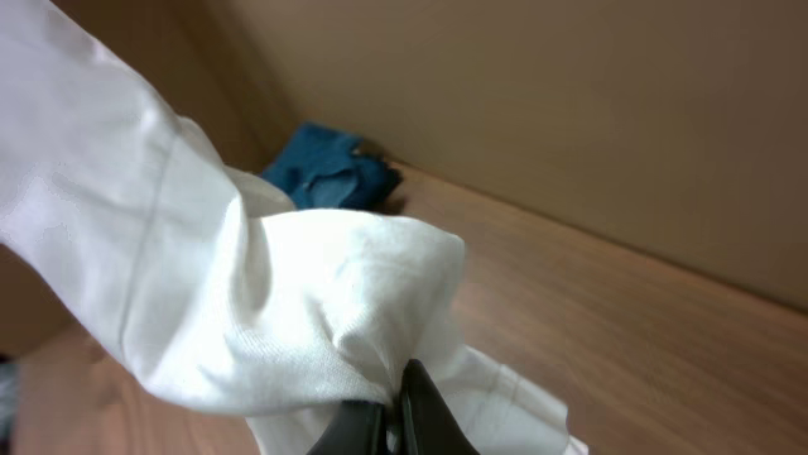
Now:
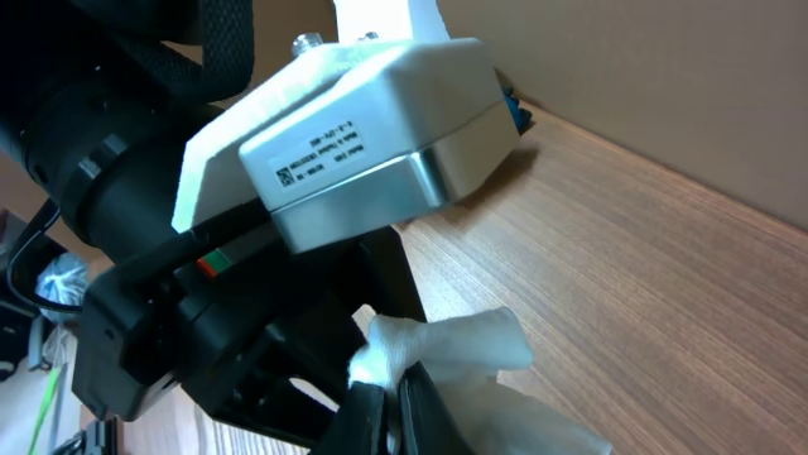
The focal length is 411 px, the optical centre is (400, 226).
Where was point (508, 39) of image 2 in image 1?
[371, 118]
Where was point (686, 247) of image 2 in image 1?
[506, 253]
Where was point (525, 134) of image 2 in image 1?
[397, 188]
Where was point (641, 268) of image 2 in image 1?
[477, 274]
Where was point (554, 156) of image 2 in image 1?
[421, 202]
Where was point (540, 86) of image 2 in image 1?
[403, 150]
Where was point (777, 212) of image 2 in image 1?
[559, 218]
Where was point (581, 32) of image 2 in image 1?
[411, 109]
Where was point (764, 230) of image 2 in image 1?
[554, 232]
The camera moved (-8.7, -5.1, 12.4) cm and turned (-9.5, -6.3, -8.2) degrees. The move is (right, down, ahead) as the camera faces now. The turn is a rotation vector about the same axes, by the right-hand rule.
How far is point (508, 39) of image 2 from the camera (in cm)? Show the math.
Same point in image 1: (371, 118)
Lens distortion: small
With the camera's turn undone = (371, 118) rotated by (9.5, 6.3, 8.2) degrees = (438, 41)
Parallax in x = 438 - 508 = -70 px
Pixels from centre = 438 - 400 = 38 px
Depth = (focal length * move right - pixels from centre * move ahead) / parallax = (411 * (-8.7) - 38 * 12.4) / (-70) = (-3575.7 - 471.2) / (-70) = -4046.9 / (-70) = 57.8 cm
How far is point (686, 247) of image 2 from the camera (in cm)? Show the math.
Same point in image 1: (506, 253)
Lens distortion: small
With the camera's turn undone = (506, 253) rotated by (9.5, 6.3, 8.2) degrees = (555, 203)
Parallax in x = 555 - 686 = -131 px
Pixels from centre = 555 - 400 = 155 px
Depth = (focal length * move right - pixels from centre * move ahead) / parallax = (411 * (-8.7) - 155 * 12.4) / (-131) = (-3575.7 - 1922) / (-131) = -5497.7 / (-131) = 42.0 cm
